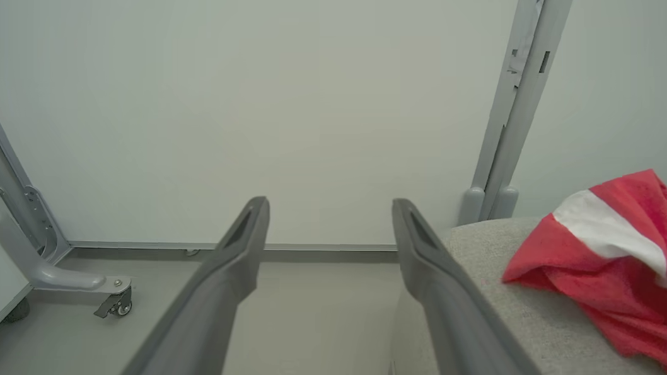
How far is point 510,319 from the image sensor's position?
27.2cm

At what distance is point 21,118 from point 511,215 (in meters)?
1.033

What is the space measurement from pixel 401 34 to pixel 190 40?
1.164 feet

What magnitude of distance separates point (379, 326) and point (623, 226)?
1.659 ft

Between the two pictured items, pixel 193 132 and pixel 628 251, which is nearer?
pixel 628 251

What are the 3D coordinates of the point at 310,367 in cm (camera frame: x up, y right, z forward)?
(-33.2, -4.3, 57.1)

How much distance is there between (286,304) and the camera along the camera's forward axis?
2.252ft

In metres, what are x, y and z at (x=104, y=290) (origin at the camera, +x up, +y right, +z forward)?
(-0.218, -0.482, 0.624)

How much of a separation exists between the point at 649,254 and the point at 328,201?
52.6cm

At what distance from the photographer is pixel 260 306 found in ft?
2.230

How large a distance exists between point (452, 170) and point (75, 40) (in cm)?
73.8

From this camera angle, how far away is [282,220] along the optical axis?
0.703 metres

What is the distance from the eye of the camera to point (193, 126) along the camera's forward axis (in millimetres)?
585

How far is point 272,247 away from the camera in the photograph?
74.1cm

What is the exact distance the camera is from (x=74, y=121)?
57.4cm

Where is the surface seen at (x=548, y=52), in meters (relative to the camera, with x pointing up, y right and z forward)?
(0.229, 0.366, 0.527)

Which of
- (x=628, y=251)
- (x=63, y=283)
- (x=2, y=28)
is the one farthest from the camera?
(x=63, y=283)

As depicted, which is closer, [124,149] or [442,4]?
[442,4]

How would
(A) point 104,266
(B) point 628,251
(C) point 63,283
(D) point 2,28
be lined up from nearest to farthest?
(B) point 628,251
(D) point 2,28
(C) point 63,283
(A) point 104,266

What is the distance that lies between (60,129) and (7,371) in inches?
18.98

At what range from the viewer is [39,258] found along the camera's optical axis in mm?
609

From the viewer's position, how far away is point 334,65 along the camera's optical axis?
53.3 centimetres

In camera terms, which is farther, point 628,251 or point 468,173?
point 468,173
